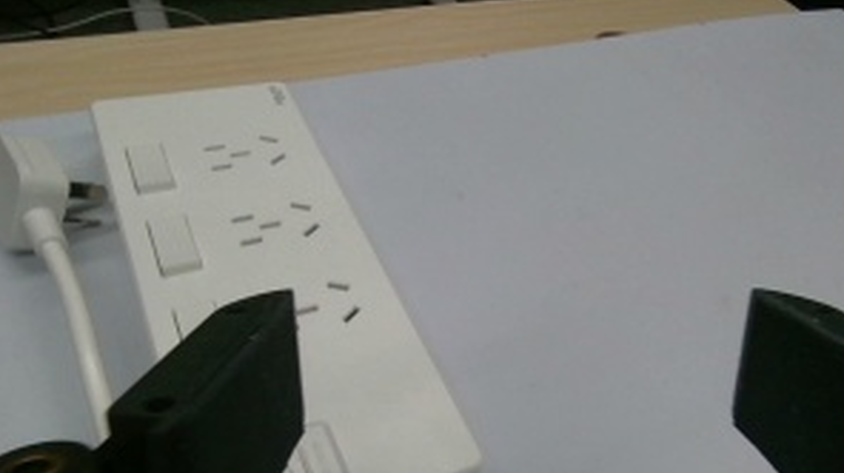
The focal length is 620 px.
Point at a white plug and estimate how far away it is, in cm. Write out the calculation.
Position in the image: (27, 186)
Endpoints: (25, 138), (25, 249)
Span in pixels = 249 - 138 = 111 px
Physical span ≈ 4.2 cm
Depth = focal length × physical span / span in pixels = 620 × 4.2 / 111 = 23.5 cm
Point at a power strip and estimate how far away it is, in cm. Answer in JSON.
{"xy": [238, 223], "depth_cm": 24.0}
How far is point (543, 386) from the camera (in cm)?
25.3
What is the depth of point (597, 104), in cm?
38.9
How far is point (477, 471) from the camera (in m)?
0.20
